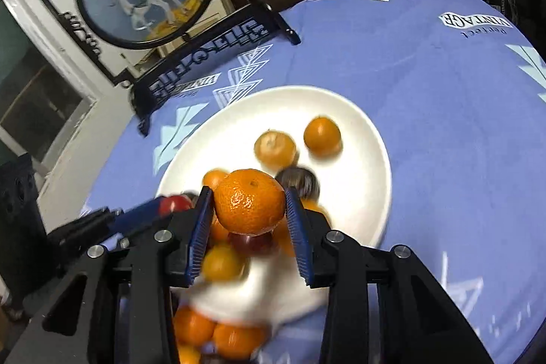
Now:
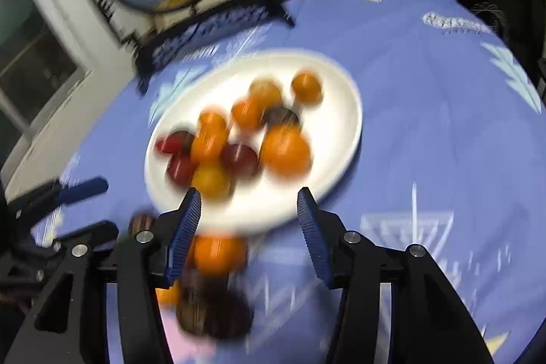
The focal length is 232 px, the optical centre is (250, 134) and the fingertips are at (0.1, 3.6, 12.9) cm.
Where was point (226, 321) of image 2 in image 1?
out of view
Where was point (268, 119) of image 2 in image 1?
[281, 181]
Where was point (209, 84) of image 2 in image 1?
[213, 128]
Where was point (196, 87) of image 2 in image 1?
[199, 132]
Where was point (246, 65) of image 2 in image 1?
[250, 102]
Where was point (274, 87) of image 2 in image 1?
[285, 137]
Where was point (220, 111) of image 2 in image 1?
[225, 171]
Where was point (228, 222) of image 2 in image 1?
[243, 303]
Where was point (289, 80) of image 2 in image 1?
[301, 126]
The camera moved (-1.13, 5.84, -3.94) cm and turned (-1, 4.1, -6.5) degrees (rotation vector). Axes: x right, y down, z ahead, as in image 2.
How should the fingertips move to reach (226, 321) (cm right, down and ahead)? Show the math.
In image 1: out of view, so can't triangulate
Depth ≈ 12.1 cm
Right of the camera ≈ -1.7 cm
Down from the camera ≈ 12.9 cm
From the fingertips = (right, down, depth) - fingertips = (-1.7, 12.9, 12.1) - (0.1, 3.6, 12.9) = (-1.8, 9.3, -0.8) cm
Is that point where the fingertips would close? no
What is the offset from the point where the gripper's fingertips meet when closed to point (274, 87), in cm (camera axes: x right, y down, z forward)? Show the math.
In image 1: (285, 137)
Lens distortion: small
Without the rotation = (285, 137) rotated by (1, -4.1, 6.5) degrees = (268, 136)
Parallax in y = 136 - 87 = 49 px
Pixels from centre = 136 - 134 = 2 px
Depth = (focal length * move down - pixels from centre * move ahead) / parallax = (232 * 5.84 - 2 * (-3.94)) / 49 = (1354.88 - (-7.88)) / 49 = 1362.76 / 49 = 27.8 cm
Right of the camera = (x - centre x) * depth / focal length = (274 - 250) * 27.8 / 232 = 2.9 cm
Down from the camera = (y - centre y) * depth / focal length = (87 - 134) * 27.8 / 232 = -5.6 cm
From the fingertips = (right, down, depth) - fingertips = (2.9, -5.6, 27.8) - (0.1, 3.6, 12.9) = (2.8, -9.2, 14.9) cm
Is that point where the fingertips would close? no
